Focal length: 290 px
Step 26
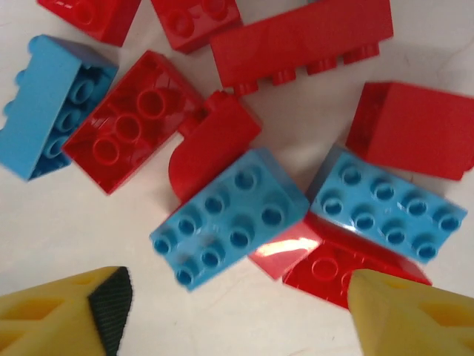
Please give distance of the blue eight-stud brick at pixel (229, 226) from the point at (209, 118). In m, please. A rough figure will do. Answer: ~0.04 meters.
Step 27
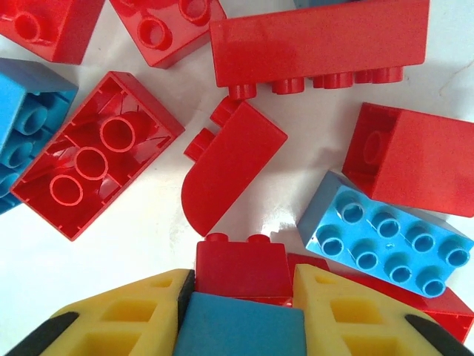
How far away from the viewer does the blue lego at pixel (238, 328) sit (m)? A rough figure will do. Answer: ~0.06 meters.
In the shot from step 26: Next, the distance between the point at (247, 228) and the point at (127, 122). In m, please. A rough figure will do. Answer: ~0.07 meters.
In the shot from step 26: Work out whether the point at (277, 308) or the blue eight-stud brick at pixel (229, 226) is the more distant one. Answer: The point at (277, 308).
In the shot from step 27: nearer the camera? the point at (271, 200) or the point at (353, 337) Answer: The point at (353, 337).
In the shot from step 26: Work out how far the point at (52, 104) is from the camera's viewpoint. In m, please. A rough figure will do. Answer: ~0.12 meters.
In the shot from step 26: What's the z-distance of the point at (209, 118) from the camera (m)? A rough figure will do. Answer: ~0.12 meters.
